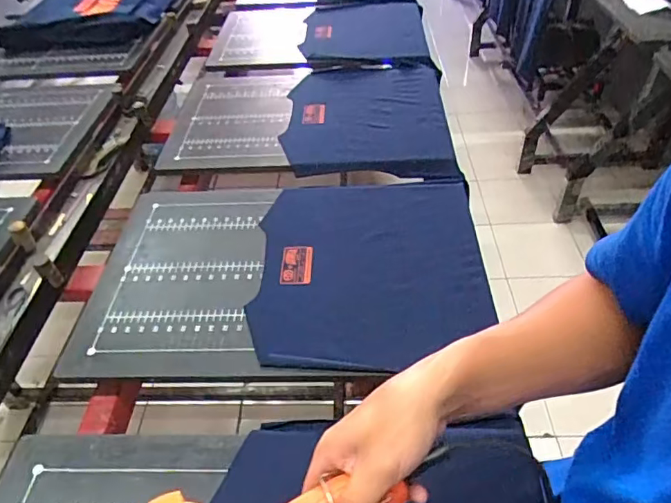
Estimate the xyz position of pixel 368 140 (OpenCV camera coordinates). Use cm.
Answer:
(7.1, -23.9, 110.1)

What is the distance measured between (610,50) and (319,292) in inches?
85.80

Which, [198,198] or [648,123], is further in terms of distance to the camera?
[648,123]

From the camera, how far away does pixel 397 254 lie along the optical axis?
834 mm

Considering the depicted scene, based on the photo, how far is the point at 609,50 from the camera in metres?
2.312

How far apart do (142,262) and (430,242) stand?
0.481 m

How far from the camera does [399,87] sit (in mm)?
1269

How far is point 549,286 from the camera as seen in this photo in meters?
2.005

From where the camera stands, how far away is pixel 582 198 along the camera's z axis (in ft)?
7.222

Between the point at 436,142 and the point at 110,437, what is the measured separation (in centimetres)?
80.8

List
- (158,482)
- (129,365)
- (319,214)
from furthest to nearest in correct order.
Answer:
(319,214)
(129,365)
(158,482)

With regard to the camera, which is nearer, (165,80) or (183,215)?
(183,215)

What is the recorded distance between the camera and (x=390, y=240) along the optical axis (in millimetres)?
854

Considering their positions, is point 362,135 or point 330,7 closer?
point 362,135

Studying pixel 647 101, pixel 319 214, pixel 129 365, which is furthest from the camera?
pixel 647 101

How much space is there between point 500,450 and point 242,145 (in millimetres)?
812

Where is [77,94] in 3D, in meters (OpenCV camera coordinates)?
(-0.674, -0.411, 1.338)

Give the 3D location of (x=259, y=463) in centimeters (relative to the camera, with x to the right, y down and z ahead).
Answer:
(-8.7, 24.1, 58.1)

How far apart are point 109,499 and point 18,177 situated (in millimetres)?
810

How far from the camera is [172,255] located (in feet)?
2.893

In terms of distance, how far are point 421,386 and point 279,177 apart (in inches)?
29.28

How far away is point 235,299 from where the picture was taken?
2.611 ft

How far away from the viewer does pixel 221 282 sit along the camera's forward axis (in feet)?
2.656
